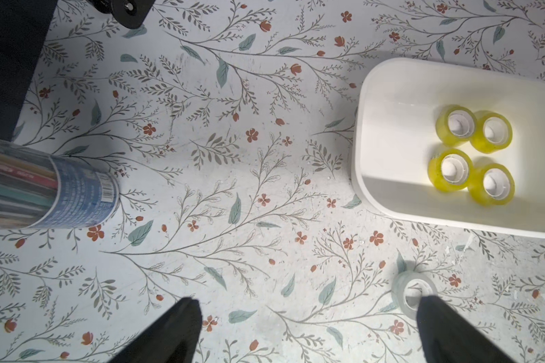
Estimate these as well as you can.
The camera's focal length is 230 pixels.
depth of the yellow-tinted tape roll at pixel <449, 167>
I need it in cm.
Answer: 30.4cm
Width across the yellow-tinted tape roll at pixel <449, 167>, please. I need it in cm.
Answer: 5.3cm
